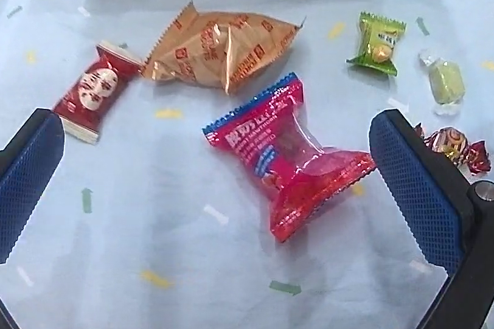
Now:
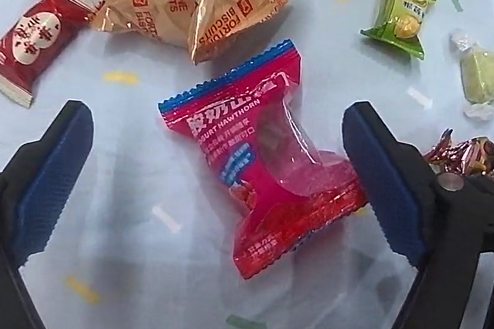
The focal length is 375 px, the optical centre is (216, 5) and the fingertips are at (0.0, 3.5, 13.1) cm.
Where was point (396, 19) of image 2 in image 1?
[372, 48]
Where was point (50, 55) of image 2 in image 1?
[110, 102]
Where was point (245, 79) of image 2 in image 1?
[264, 103]
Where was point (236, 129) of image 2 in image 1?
[262, 137]
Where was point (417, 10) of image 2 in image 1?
[389, 39]
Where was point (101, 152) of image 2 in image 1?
[158, 171]
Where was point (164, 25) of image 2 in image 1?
[200, 71]
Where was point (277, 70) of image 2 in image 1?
[287, 94]
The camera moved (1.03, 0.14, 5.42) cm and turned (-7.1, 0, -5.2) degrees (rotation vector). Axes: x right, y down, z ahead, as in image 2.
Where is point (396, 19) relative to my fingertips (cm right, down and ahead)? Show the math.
Same point in image 1: (372, 48)
Lens distortion: large, but it mostly cancels out here
Without the rotation = (372, 48) rotated by (7.1, 0, 5.2) degrees = (368, 15)
Parallax in x = 368 − 396 = -28 px
Pixels from centre = 368 − 216 = 152 px
Depth = (focal length × move right − pixels from centre × move ahead) / parallax = (375 × 1.03 − 152 × 5.42) / (-28) = (386.25 − 823.84) / (-28) = -437.59 / (-28) = 15.6 cm
Right of the camera ≈ 8.2 cm
Down from the camera ≈ 0.6 cm
From the fingertips = (right, down, depth) − fingertips = (8.2, 0.6, 15.6) − (0.0, 3.5, 13.1) = (8.2, -2.9, 2.5) cm
Between the fingers? no
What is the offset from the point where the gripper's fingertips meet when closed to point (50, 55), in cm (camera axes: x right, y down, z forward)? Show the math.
Same point in image 1: (110, 102)
Lens distortion: too large to triangulate
Depth ≈ 16.1 cm
Right of the camera ≈ -7.7 cm
Down from the camera ≈ 2.3 cm
From the fingertips = (right, down, depth) − fingertips = (-7.7, 2.3, 16.1) − (0.0, 3.5, 13.1) = (-7.7, -1.2, 3.0) cm
Between the fingers? no
